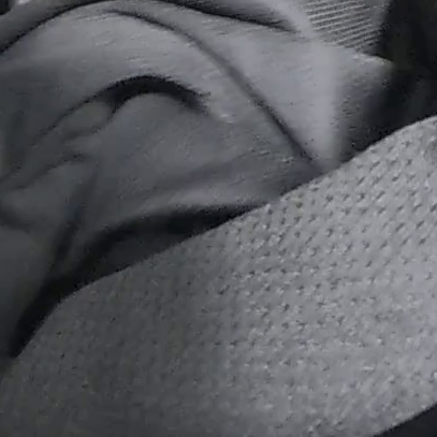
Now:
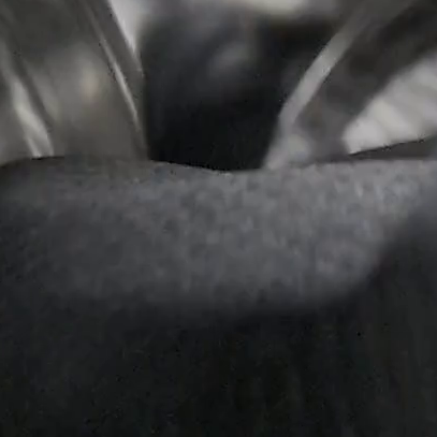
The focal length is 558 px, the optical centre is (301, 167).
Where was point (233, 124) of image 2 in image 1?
out of view
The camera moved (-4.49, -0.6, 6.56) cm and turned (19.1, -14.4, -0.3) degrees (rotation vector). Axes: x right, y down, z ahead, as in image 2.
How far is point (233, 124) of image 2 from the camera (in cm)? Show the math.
Same point in image 1: out of view, so can't triangulate
Depth ≈ 18.6 cm
